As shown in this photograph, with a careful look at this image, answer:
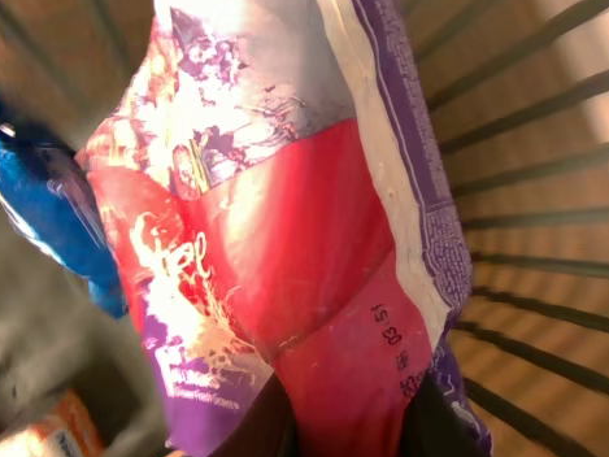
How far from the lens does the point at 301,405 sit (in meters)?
0.07

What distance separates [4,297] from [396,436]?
1.004ft

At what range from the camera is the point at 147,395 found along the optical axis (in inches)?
11.92

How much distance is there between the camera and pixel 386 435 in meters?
0.06

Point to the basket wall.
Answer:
(571, 253)

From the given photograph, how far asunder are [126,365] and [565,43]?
13.19 inches

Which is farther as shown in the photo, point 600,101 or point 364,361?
point 600,101

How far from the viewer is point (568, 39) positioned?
0.21 m

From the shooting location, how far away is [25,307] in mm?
289

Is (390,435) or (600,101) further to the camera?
(600,101)

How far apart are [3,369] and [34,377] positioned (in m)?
0.02

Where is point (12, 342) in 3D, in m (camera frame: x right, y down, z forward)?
(-0.188, 0.073, 0.287)

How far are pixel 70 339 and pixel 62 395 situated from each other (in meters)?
0.04

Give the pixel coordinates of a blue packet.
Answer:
[46,188]

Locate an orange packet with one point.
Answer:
(46, 434)

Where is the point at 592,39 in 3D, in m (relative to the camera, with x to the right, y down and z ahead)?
(0.143, -0.094, 0.195)

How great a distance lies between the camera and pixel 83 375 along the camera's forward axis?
0.30 m

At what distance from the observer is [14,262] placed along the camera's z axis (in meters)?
0.29

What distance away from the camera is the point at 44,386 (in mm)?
291

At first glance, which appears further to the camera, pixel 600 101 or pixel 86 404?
pixel 86 404
